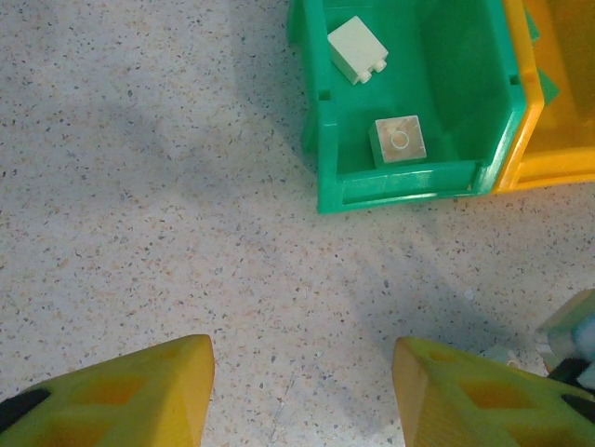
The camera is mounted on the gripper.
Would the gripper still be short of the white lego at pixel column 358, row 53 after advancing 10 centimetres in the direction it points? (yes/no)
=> yes
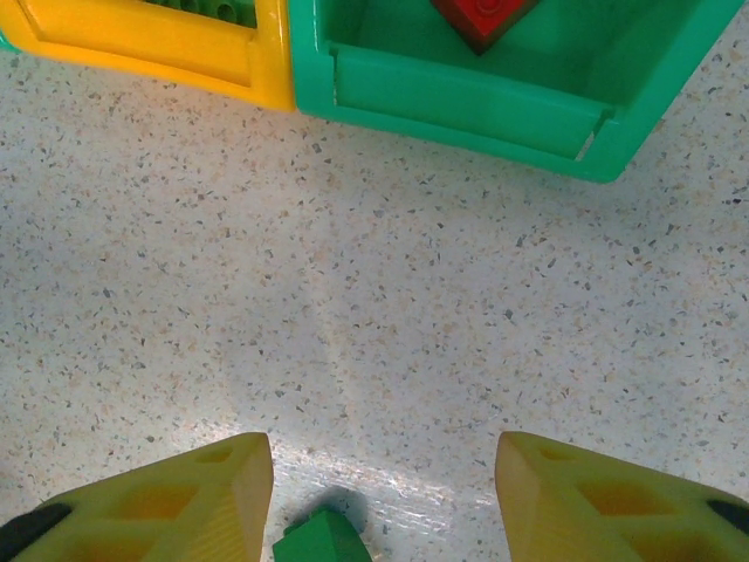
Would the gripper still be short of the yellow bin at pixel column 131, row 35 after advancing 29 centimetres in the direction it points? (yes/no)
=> no
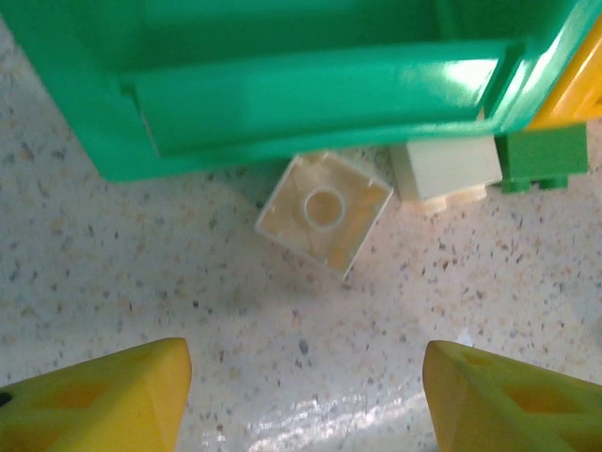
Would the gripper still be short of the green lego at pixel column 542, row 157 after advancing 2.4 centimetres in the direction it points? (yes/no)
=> yes
